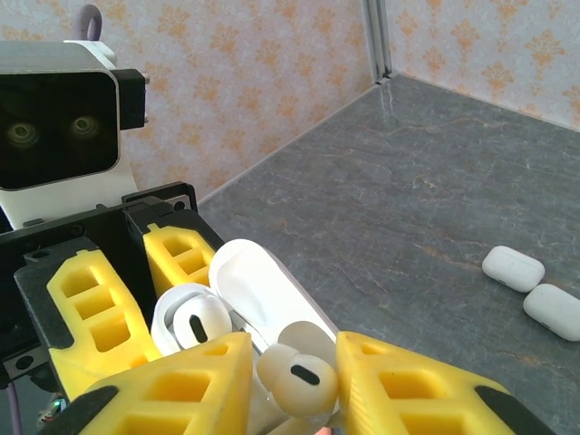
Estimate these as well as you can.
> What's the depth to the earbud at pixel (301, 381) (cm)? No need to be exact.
Approximately 8 cm
